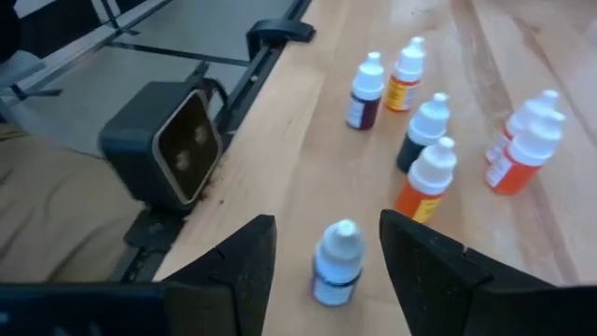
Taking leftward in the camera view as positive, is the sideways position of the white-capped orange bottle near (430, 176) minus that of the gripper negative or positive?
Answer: negative
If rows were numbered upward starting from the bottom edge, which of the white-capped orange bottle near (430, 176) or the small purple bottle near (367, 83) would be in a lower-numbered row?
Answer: the white-capped orange bottle
